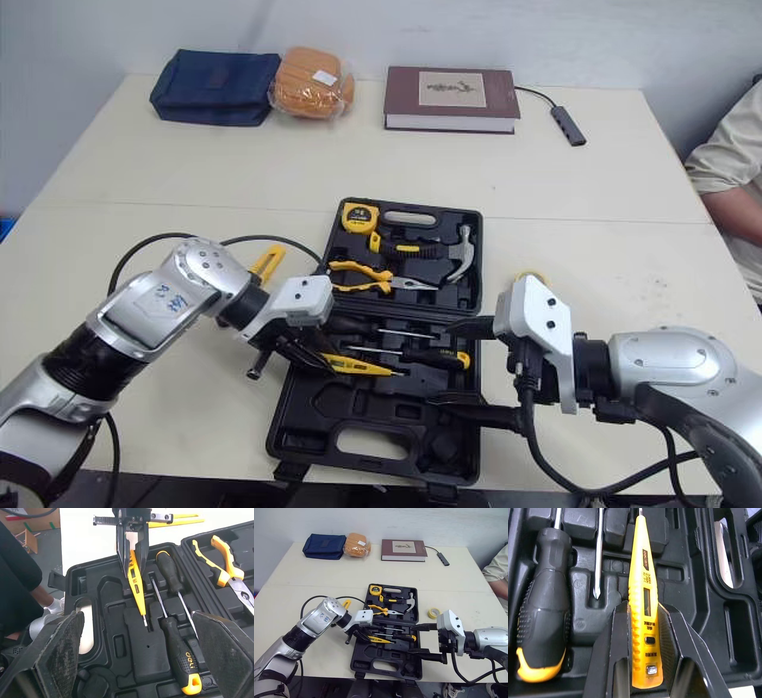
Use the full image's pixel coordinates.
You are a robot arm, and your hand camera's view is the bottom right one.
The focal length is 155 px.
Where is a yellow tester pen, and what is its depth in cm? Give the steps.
Location: (643, 587)
Edge pixels: (628, 599), (657, 597)
Size in pixels = sqrt((657 - 628)**2 + (599 - 597)**2) = 29 px
Physical size ~ 1.8 cm
Distance from the camera = focal length * physical size / size in pixels = 155 * 1.8 / 29 = 9.6 cm
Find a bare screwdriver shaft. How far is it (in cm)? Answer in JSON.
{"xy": [599, 555], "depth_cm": 10.8}
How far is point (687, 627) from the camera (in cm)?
6.8
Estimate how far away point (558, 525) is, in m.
0.10
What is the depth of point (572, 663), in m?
0.09
